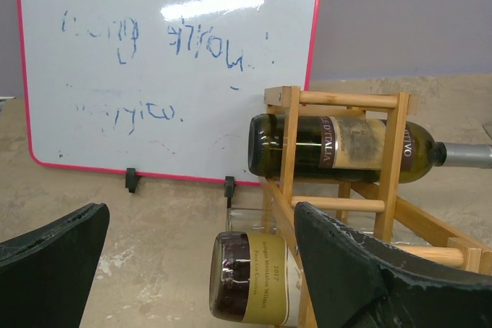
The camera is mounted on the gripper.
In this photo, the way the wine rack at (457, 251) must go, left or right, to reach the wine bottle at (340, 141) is left.
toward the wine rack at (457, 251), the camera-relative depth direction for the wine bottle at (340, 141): closer
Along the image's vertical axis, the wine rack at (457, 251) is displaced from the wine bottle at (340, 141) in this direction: down.
